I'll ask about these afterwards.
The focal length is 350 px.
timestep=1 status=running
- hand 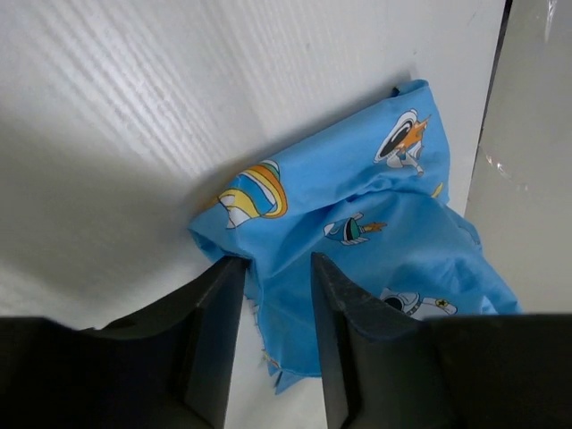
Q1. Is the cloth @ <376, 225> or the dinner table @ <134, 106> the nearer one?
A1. The dinner table.

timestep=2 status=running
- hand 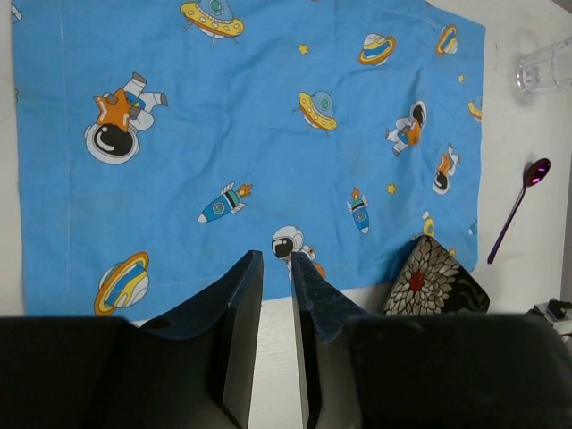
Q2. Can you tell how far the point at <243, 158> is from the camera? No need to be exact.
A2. 33 cm.

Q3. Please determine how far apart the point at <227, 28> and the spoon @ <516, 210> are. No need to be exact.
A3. 53 cm.

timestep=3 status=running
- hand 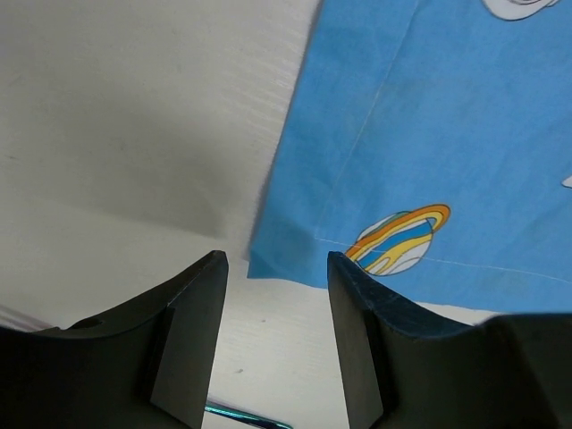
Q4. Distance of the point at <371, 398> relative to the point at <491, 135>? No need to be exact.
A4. 12 cm.

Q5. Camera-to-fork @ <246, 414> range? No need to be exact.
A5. 23 cm.

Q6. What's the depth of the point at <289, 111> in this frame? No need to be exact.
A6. 13 cm.

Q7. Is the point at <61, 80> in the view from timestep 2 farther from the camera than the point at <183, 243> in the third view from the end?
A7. Yes.

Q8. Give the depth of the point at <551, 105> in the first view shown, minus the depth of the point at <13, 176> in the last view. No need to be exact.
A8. 25 cm.

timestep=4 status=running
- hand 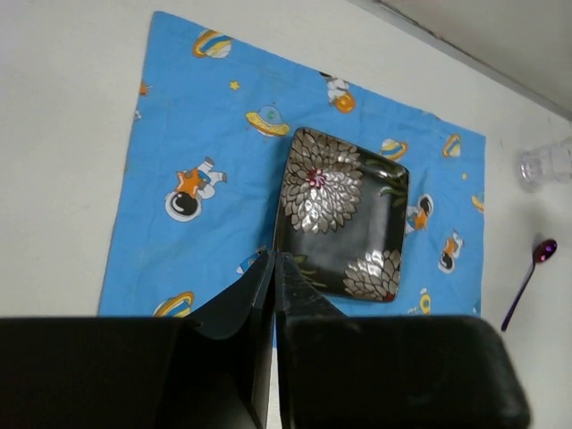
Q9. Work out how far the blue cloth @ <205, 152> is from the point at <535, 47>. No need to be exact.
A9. 61 cm.

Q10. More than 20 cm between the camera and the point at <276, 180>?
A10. Yes.

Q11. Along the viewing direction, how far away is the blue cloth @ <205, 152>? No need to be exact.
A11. 39 cm.

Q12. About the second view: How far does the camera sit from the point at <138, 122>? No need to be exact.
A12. 29 cm.

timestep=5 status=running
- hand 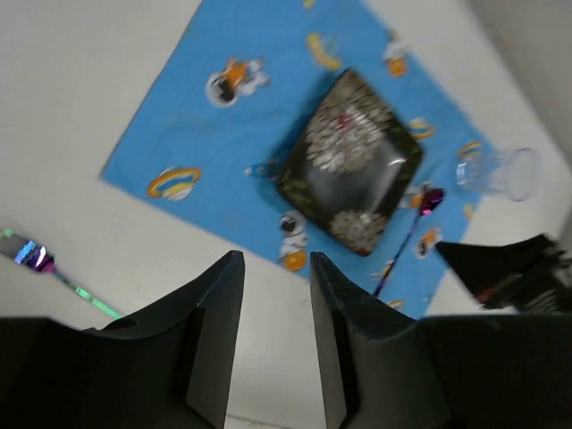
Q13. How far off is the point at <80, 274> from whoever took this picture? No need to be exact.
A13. 36 cm.

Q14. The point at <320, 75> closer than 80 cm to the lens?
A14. Yes.

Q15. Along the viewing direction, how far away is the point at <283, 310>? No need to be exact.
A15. 48 cm.

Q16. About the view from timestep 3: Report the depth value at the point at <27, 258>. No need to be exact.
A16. 15 cm.

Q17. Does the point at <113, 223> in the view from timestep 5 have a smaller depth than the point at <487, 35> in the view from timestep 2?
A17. Yes.

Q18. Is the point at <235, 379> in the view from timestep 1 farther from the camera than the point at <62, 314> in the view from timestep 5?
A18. No.

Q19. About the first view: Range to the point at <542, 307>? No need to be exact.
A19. 73 cm.

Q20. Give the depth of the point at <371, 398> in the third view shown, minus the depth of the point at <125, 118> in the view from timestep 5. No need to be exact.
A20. -28 cm.

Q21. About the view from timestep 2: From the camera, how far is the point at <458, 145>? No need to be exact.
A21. 49 cm.

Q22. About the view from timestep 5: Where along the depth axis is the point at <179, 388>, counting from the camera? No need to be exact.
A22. 6 cm.

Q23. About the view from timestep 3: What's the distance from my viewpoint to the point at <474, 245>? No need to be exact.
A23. 17 cm.

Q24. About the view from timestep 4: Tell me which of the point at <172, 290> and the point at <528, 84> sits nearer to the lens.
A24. The point at <172, 290>.

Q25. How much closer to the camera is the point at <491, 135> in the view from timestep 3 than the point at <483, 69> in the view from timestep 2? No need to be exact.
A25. 36 cm.

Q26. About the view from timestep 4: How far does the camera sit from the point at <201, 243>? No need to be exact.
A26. 38 cm.

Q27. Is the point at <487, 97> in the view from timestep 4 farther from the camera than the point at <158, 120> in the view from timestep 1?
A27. Yes.

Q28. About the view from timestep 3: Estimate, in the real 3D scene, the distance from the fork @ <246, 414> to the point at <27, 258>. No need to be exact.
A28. 16 cm.

